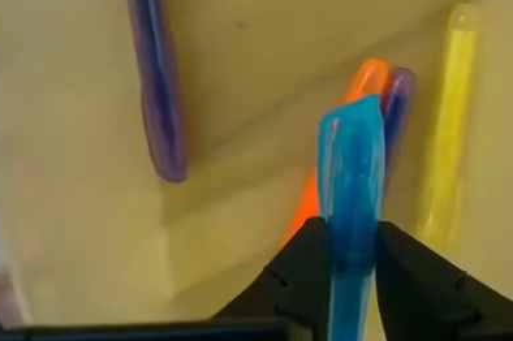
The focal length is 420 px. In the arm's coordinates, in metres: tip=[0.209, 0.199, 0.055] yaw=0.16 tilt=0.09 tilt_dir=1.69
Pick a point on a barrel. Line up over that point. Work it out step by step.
Barrel: pixel (349, 233)
Spot straight below the gripper: (357, 238)
Error right in the picture ≈ -0.003 m
Error up in the picture ≈ 0.007 m
Picture right, in the arm's axes = (cos(yaw), sin(yaw)) = (cos(0.16), sin(0.16)) = (0.987, 0.159)
Picture up, in the arm's axes = (-sin(yaw), cos(yaw)) = (-0.159, 0.987)
Move = error right × picture right + error up × picture up = -0.003 × (0.987, 0.159) + 0.007 × (-0.159, 0.987) = (-0.004, 0.006) m
New position = tip + move = (0.209, 0.199) + (-0.004, 0.006) = (0.205, 0.205) m
Length of the move = √((-0.004)² + 0.006²) = 0.007 m
Lined up before moving (within 0.02 m)? 0.007 < 0.02, so yes
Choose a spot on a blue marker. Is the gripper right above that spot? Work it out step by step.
Blue marker: pixel (352, 175)
Spot straight below the gripper: (357, 238)
Error right in the picture ≈ -0.002 m
Error up in the picture ≈ 0.020 m
Picture right, in the arm's axes = (cos(yaw), sin(yaw)) = (cos(0.16), sin(0.16)) = (0.987, 0.159)
Picture up, in the arm's axes = (-sin(yaw), cos(yaw)) = (-0.159, 0.987)
Move = error right × picture right + error up × picture up = -0.002 × (0.987, 0.159) + 0.020 × (-0.159, 0.987) = (-0.005, 0.019) m
New position = tip + move = (0.209, 0.199) + (-0.005, 0.019) = (0.204, 0.218) m
Length of the move = √((-0.005)² + 0.019²) = 0.01965 m
Lined up (within 0.02 m)? 0.01965 < 0.02, so yes
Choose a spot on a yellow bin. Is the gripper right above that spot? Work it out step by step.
Yellow bin: pixel (250, 70)
Spot straight below the gripper: (357, 238)
Error right in the picture ≈ -0.033 m
Error up in the picture ≈ 0.041 m
Picture right, in the arm's axes = (cos(yaw), sin(yaw)) = (cos(0.16), sin(0.16)) = (0.987, 0.159)
Picture up, in the arm's axes = (-sin(yaw), cos(yaw)) = (-0.159, 0.987)
Move = error right × picture right + error up × picture up = -0.033 × (0.987, 0.159) + 0.041 × (-0.159, 0.987) = (-0.039, 0.035) m
New position = tip + move = (0.209, 0.199) + (-0.039, 0.035) = (0.170, 0.234) m
Length of the move = √((-0.039)² + 0.035²) = 0.052 m
Lined up (within 0.02 m)? 0.052 ≥ 0.02, so no
